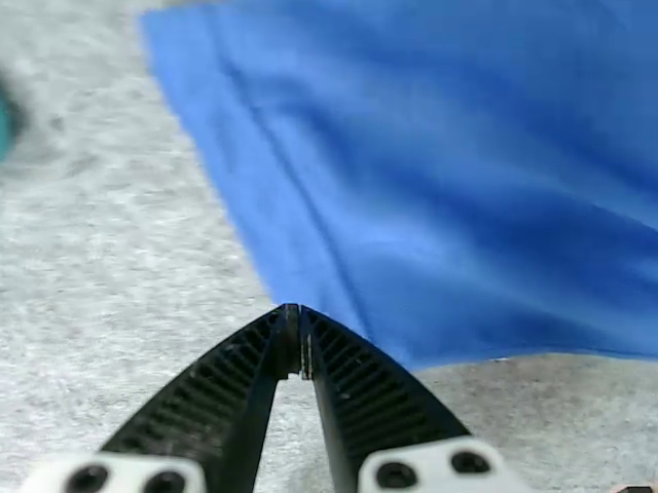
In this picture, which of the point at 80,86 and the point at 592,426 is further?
the point at 592,426

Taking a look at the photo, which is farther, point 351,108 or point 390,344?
point 390,344

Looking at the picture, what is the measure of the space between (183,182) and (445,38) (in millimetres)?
90

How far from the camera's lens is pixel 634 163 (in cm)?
14.8

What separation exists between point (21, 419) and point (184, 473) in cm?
20.2

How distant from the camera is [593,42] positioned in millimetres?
128

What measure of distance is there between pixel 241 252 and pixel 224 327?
39 millimetres

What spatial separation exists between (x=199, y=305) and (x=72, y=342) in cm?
6.0

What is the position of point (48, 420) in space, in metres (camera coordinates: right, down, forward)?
(-0.129, 0.086, 0.225)

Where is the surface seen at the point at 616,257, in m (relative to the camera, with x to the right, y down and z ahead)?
(0.106, 0.006, 0.168)

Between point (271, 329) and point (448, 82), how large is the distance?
0.09 meters

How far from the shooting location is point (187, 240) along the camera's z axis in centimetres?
16.5

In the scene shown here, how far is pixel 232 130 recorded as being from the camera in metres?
0.14

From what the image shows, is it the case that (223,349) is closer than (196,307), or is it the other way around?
(223,349)

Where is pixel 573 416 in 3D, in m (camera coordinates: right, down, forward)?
(0.119, 0.082, 0.219)

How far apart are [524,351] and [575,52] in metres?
0.12

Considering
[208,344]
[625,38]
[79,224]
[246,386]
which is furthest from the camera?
[208,344]

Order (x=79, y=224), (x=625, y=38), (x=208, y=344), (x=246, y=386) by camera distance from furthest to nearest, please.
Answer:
(x=208, y=344) > (x=79, y=224) > (x=625, y=38) > (x=246, y=386)

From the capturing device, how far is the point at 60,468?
0.07 metres

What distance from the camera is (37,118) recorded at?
141mm

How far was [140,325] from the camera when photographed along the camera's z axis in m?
0.19

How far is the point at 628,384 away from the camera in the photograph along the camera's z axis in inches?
8.15

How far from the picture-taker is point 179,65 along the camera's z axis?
0.433 feet
